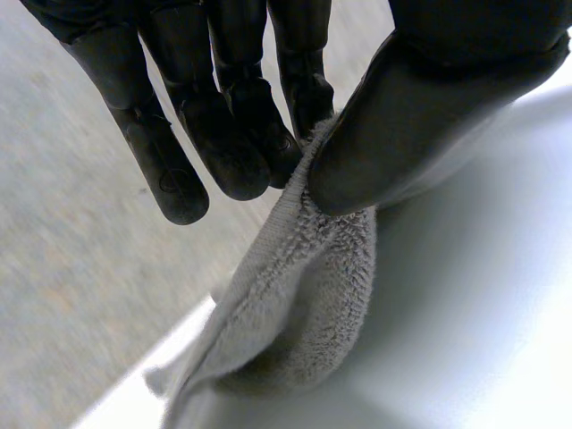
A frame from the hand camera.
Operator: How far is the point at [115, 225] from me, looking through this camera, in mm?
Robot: 525
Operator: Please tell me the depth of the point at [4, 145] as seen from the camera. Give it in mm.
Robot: 465
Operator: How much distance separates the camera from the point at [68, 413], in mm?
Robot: 482
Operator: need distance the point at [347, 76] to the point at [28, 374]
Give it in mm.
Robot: 763
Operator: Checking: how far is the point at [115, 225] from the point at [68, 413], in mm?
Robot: 267
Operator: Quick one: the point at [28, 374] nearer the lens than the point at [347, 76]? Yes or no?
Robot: yes
